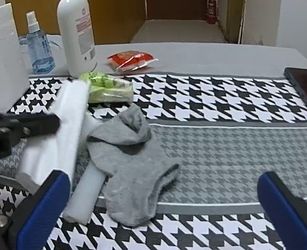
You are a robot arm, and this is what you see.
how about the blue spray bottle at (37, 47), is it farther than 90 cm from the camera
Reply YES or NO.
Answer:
NO
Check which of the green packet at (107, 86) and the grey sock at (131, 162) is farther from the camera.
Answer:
the green packet
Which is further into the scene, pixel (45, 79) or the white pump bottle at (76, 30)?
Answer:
pixel (45, 79)
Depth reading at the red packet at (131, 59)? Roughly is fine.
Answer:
about 37 cm
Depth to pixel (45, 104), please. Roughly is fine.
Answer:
about 33 cm
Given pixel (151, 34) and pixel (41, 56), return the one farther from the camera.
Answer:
pixel (151, 34)
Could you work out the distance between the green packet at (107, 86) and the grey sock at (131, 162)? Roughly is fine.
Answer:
about 12 cm
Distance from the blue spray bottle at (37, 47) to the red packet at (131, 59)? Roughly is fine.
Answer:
about 20 cm
